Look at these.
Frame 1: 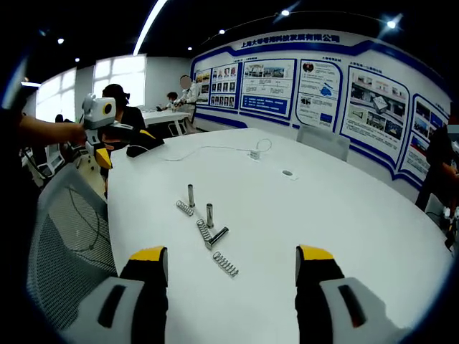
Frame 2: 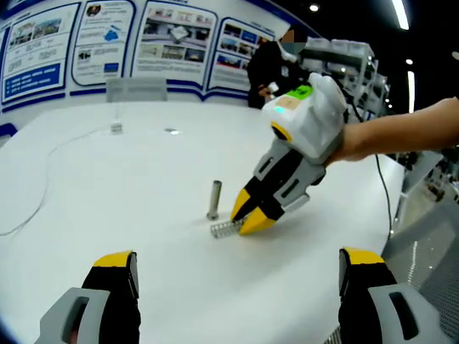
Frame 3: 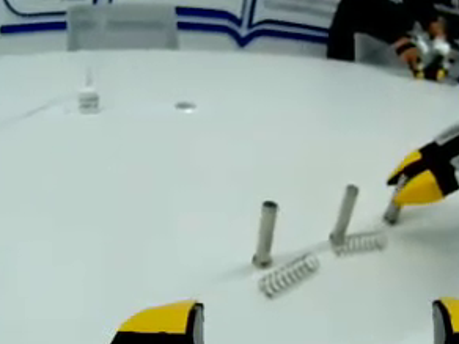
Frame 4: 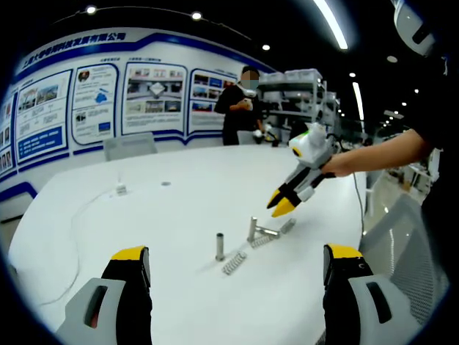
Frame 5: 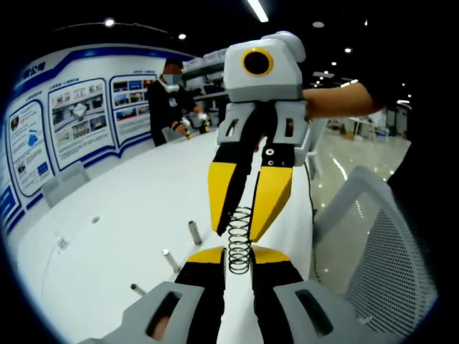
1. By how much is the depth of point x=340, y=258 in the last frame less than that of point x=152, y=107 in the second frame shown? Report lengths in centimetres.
59.6 cm
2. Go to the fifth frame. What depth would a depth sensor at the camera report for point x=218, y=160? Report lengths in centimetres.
11.0 cm
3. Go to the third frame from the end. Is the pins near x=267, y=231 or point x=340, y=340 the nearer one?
point x=340, y=340
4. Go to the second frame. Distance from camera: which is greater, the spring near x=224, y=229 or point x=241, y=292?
the spring near x=224, y=229
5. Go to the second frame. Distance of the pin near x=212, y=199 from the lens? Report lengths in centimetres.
22.9 cm
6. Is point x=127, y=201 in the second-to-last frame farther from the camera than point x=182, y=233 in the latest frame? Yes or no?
yes
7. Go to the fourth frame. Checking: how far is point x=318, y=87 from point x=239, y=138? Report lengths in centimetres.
172.8 cm
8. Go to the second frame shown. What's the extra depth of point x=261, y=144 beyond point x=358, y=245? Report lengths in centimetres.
34.1 cm
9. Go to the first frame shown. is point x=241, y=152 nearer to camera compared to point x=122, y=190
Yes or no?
no
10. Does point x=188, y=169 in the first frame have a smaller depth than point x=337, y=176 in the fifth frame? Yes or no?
yes
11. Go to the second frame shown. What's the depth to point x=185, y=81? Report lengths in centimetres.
202.0 cm
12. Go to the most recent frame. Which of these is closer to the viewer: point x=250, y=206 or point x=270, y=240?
point x=270, y=240
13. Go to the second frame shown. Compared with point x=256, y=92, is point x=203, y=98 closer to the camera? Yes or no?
no
